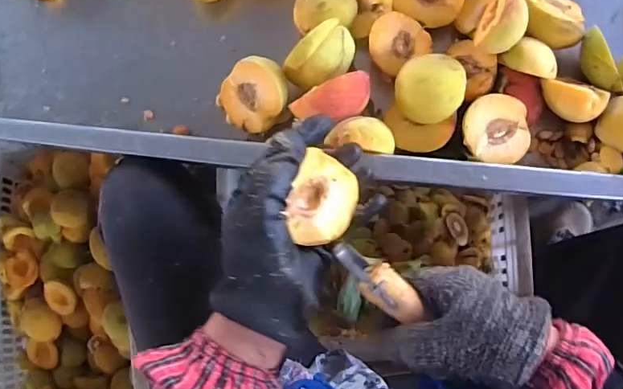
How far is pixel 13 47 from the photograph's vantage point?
51.6cm

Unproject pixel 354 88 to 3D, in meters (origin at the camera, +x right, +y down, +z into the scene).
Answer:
(0.035, -0.087, 0.399)

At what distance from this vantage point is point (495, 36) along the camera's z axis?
37.5 centimetres

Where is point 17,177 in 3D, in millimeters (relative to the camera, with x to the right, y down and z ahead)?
(-537, -20, 789)

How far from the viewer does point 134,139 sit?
425 millimetres

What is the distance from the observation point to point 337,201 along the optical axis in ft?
1.112

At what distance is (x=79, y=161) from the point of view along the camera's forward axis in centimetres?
65.8

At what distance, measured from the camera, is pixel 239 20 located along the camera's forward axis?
1.619ft

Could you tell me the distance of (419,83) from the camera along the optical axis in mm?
393

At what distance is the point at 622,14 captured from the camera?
443 millimetres

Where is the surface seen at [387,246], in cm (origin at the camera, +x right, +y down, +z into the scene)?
(10.0, 6.9, 64.6)

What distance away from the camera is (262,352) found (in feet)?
1.022
